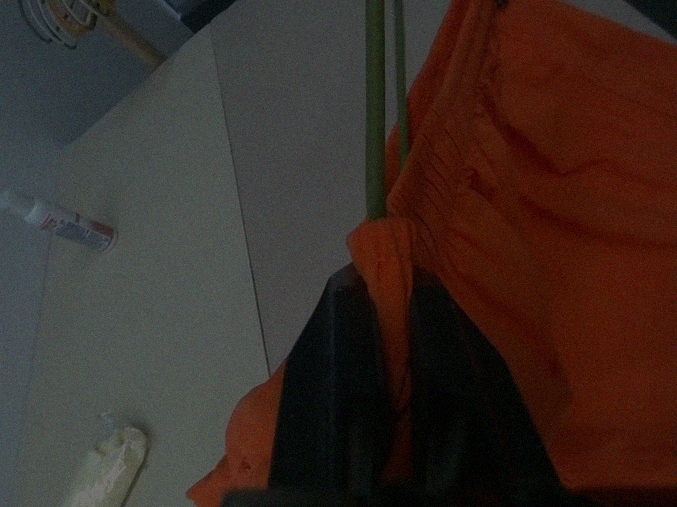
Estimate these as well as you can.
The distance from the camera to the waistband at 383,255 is 77 mm.
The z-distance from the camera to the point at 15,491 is 470 mm.
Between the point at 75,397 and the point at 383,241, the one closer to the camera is the point at 383,241.
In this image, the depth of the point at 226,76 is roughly 572 mm.
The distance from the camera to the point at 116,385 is 448 mm.
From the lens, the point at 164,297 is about 463 mm away.
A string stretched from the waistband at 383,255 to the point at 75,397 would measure 540 mm.
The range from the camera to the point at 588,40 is 288 mm.
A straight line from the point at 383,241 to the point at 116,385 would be 470 mm long.
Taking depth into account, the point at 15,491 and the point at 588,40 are 712 mm apart.
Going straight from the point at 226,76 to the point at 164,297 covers 315 mm.
